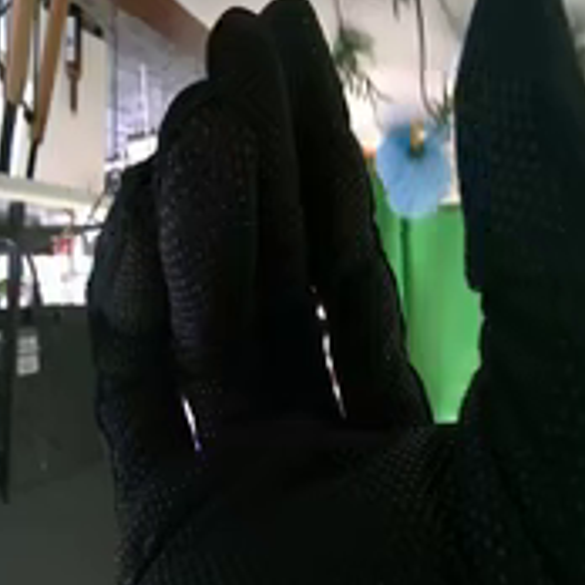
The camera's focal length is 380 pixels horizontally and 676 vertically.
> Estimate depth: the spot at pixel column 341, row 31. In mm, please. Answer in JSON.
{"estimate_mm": 159}
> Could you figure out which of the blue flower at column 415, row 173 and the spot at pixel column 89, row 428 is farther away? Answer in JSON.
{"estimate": "spot at pixel column 89, row 428"}
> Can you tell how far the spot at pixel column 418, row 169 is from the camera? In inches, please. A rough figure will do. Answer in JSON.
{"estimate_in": 9}
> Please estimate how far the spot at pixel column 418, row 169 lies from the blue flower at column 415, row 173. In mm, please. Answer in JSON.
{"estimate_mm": 2}
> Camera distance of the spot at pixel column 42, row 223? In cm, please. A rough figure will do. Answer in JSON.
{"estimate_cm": 48}
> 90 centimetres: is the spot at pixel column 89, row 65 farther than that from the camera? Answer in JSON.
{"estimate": true}
